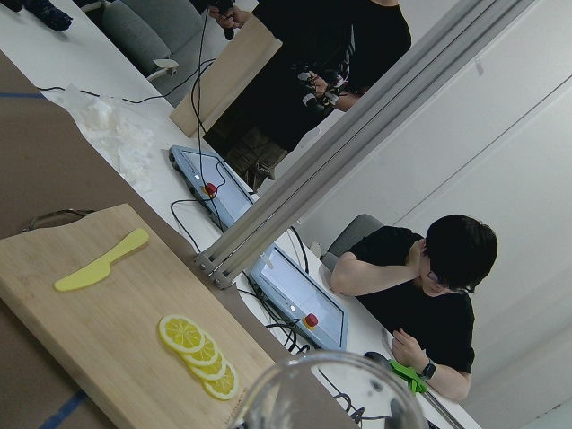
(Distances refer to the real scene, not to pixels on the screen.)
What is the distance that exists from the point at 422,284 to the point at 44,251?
3.598ft

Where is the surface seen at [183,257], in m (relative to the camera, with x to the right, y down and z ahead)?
(-0.156, 0.065, 0.634)

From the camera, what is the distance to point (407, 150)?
2386mm

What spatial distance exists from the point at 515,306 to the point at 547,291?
0.191 m

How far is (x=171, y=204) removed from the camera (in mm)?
937

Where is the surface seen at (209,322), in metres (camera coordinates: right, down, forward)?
(-0.102, 0.145, 0.558)

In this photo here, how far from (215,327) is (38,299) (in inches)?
8.94

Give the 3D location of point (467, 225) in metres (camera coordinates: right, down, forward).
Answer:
(0.510, 0.032, 1.167)

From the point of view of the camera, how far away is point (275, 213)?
1.976ft

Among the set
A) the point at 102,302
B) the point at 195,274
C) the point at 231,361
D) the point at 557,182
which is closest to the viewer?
the point at 102,302

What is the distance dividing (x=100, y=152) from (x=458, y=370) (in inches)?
48.10

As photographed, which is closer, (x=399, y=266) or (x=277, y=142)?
(x=399, y=266)

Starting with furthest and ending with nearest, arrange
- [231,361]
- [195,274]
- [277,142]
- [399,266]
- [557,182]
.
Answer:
[557,182] → [277,142] → [399,266] → [195,274] → [231,361]

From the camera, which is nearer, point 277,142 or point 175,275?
point 175,275

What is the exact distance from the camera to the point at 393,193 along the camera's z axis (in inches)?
97.11

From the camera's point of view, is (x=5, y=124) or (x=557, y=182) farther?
(x=557, y=182)

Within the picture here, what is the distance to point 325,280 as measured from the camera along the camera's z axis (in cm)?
127.9

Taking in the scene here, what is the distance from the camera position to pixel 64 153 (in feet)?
2.009

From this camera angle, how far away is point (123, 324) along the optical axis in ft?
1.487

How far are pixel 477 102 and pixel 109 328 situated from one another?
2290 mm

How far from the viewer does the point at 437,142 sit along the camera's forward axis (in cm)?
233.5

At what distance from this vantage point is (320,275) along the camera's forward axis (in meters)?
1.268

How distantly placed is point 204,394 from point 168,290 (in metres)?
0.142
